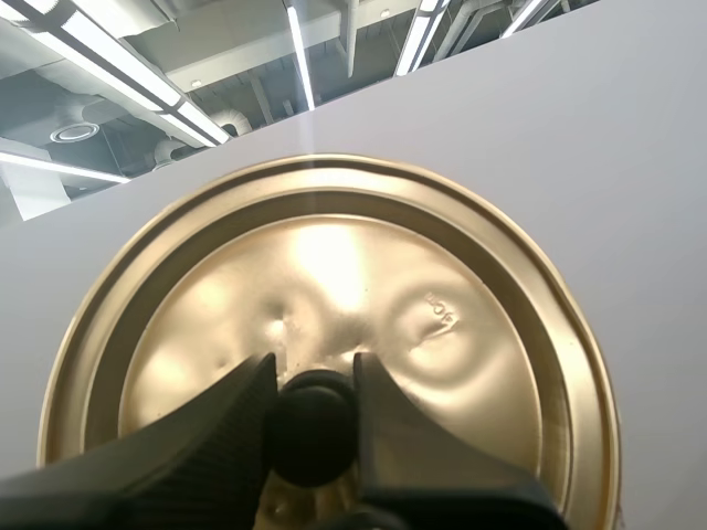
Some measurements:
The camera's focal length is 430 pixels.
I want to know how far the point at (535, 46) is from the camera. Give it in cm. Use a full sentence.
Answer: In camera coordinates, the point at (535, 46) has a depth of 38 cm.
Compute the norm of the vector from the point at (639, 219) to the point at (506, 173). Give it in cm. Use a full sentence.
Answer: The direct distance between the point at (639, 219) and the point at (506, 173) works out to 11 cm.
Find the depth of the point at (662, 162). Give it in cm. Use a full sentence.
Answer: The camera is separated from the point at (662, 162) by 35 cm.
How far apart, point to point, are the point at (640, 314) and the point at (320, 63)? Give it in cm. Use a full sentence.
Answer: As the crow flies, the point at (640, 314) to the point at (320, 63) is 236 cm.
Based on this photo, what's the distance between the point at (13, 403) and the point at (662, 162)? Give it in cm. Use a full sentence.
Answer: The estimated distance from the point at (662, 162) to the point at (13, 403) is 53 cm.
What's the depth to the point at (506, 173)? Give it in cm. Use a full sentence.
Answer: The depth of the point at (506, 173) is 35 cm.
i need the depth for the point at (639, 219)
Give it in cm. Use a full sentence.
Answer: Looking through the camera, the point at (639, 219) is about 33 cm away.
